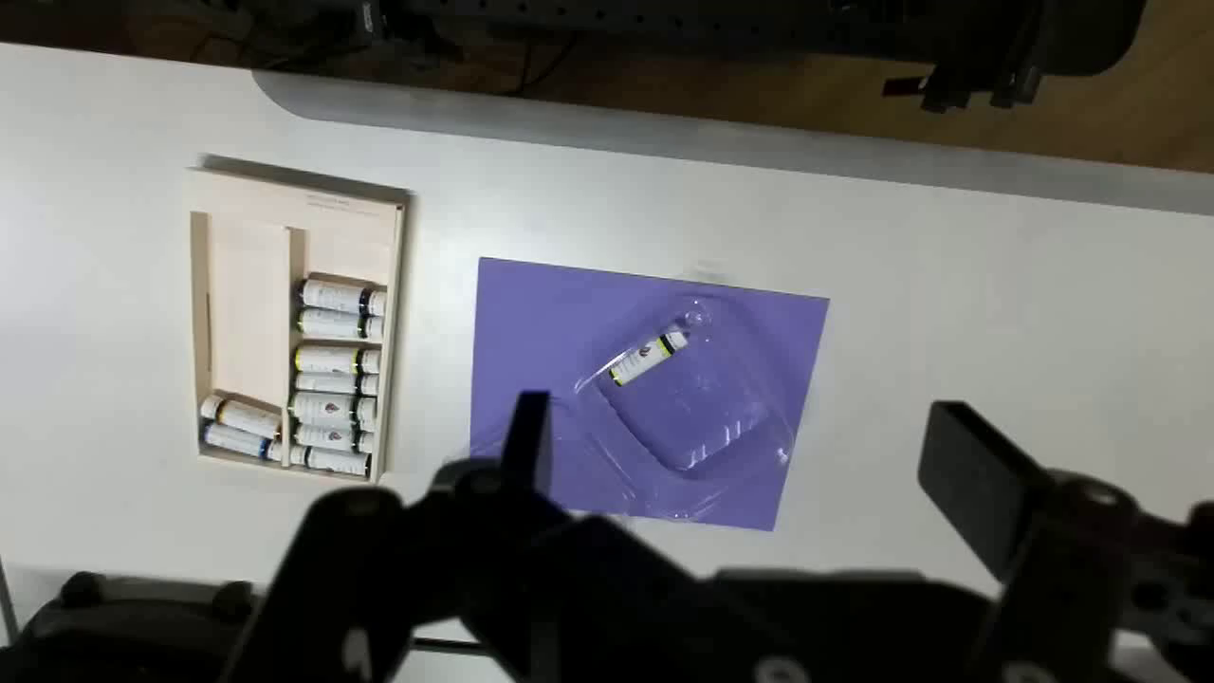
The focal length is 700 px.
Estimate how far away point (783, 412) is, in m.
0.69
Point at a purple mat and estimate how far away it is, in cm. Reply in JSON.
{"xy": [517, 322], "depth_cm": 66.0}
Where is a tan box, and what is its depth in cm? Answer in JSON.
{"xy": [342, 196], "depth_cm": 59.8}
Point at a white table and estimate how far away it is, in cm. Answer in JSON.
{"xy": [949, 285], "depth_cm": 64.9}
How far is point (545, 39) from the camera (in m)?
0.59
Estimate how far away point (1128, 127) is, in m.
1.48
